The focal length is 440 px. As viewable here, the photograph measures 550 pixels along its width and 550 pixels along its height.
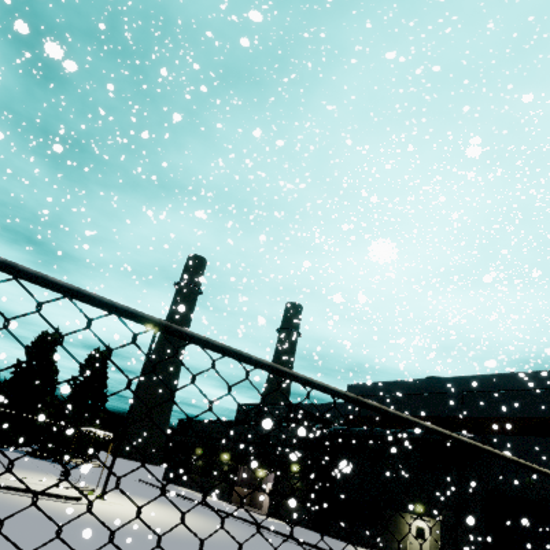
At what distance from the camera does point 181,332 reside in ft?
4.85

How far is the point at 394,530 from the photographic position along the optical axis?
26.7m

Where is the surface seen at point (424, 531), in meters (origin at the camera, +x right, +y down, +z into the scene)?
(8.76, 15.17, 25.24)

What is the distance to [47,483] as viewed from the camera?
22.4 meters

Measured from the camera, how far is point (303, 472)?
34607mm

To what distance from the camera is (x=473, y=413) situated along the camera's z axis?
84.8 ft

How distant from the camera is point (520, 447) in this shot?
2300 centimetres

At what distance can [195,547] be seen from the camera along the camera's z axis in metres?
15.7

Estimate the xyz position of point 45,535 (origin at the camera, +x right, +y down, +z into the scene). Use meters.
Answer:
(-6.67, 7.62, 12.27)

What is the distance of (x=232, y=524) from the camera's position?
25.7m

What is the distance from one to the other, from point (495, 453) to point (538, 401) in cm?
2524

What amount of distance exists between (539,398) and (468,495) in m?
6.65

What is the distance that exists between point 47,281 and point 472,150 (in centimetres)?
291

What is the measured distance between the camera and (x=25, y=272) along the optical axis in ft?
4.10

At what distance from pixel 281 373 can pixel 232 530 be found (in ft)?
83.6

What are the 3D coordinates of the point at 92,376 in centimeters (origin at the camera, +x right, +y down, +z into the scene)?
(-1972, 1113, 4650)

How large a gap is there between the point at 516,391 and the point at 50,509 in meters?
23.8

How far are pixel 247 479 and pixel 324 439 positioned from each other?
12.6 m
